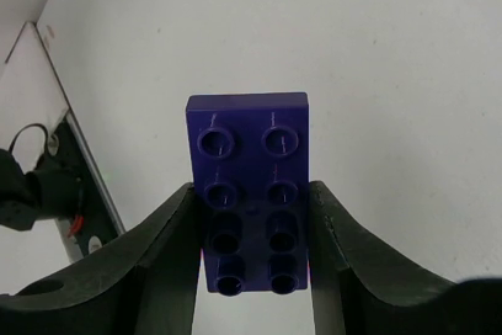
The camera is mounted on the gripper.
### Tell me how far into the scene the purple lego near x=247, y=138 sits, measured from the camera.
129 millimetres

